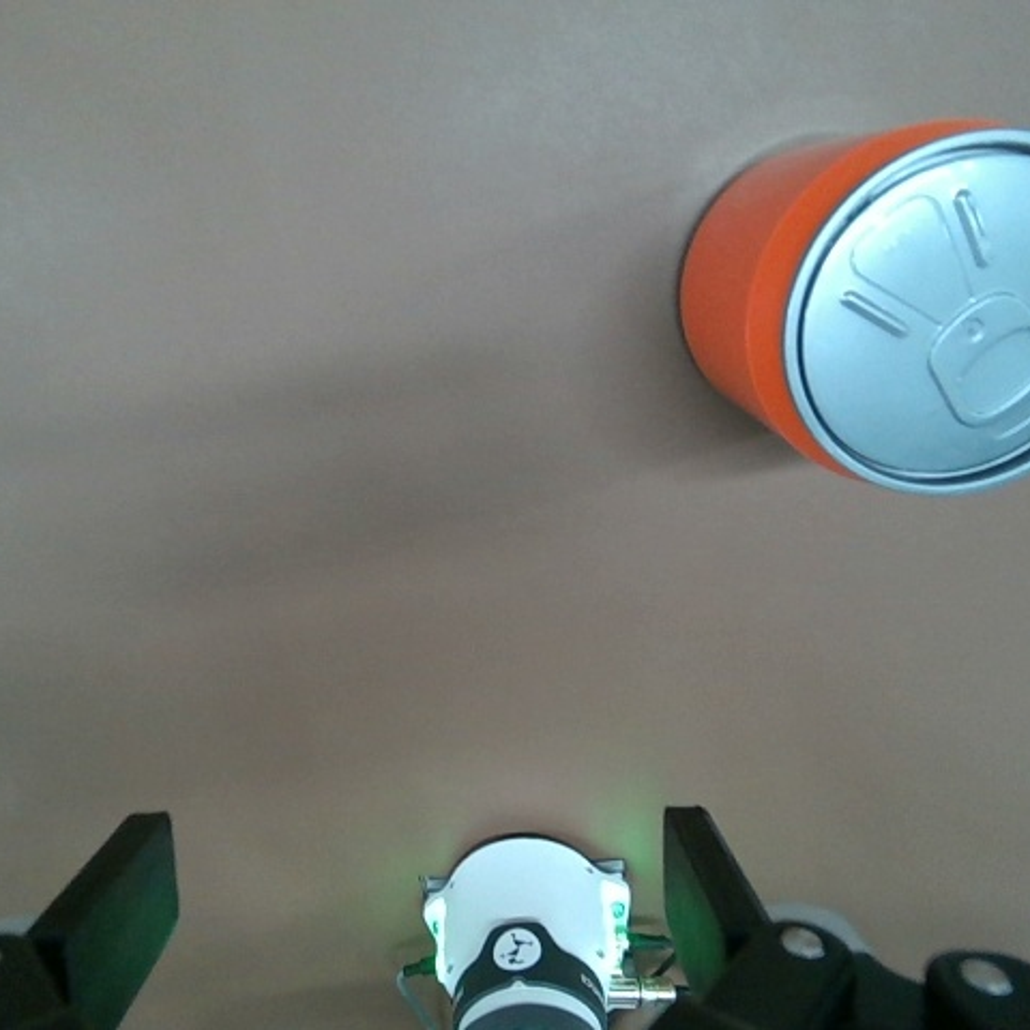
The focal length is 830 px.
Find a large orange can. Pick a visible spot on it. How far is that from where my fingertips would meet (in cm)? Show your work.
Where the fingertips would meet: at (420, 820), depth ≈ 16.4 cm
Large orange can: at (921, 299), depth ≈ 37.7 cm
Ahead = object depth - fingertip depth = 37.7 - 16.4 = 21.3 cm
Right of the fingertips ≈ 21.5 cm
Down from the fingertips ≈ -16.0 cm
Straight-line distance = sqrt(ahead^2 + right^2 + down^2) = sqrt(21.3^2 + 21.5^2 + (-16.0)^2) = 34.2 cm
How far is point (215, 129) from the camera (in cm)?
54.0
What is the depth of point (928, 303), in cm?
37.7
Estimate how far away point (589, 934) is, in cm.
68.5
